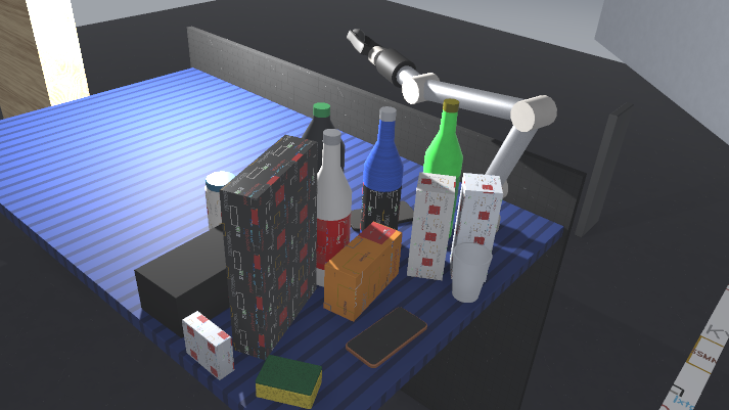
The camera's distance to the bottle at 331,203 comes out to 1.05 metres.
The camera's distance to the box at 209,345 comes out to 0.92 metres.
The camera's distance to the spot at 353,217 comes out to 1.34 metres.
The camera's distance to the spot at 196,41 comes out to 2.01 metres.
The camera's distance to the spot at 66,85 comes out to 1.94 metres.
